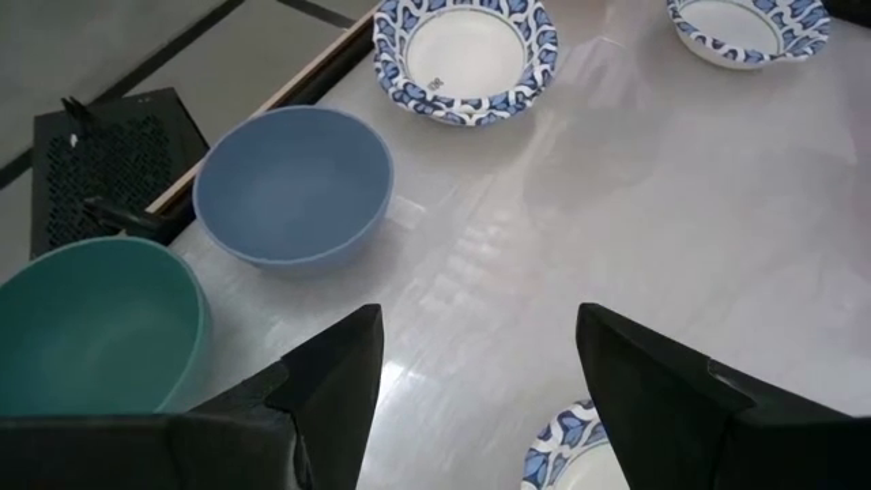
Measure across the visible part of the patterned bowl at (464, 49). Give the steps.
Physical size ≈ 18.5 cm
Edge pixels: (374, 63), (554, 63)
Size in pixels = 554 − 374 = 180 px
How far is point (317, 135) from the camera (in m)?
0.392
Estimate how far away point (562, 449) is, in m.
0.297
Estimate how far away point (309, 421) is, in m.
0.063
